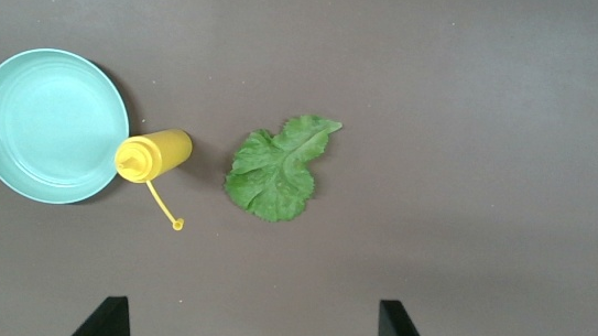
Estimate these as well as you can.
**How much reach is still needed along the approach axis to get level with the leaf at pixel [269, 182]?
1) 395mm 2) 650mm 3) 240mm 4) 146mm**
1) 395mm

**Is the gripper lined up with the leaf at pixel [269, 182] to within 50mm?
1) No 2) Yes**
2) Yes

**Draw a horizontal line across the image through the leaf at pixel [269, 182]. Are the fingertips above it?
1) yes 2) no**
2) no

